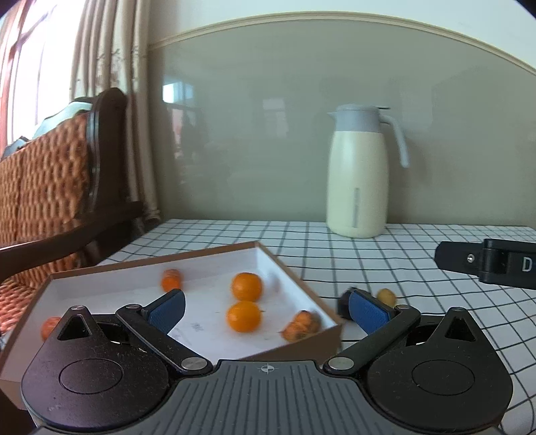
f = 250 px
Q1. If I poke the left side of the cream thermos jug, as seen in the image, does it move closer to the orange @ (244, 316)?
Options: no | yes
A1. no

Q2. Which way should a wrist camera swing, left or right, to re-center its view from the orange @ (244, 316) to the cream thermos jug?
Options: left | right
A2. right

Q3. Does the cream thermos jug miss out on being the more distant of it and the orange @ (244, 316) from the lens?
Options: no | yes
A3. no

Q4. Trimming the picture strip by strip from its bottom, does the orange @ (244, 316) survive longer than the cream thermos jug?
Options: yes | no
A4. no

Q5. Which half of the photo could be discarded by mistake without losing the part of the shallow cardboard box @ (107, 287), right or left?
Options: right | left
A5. right

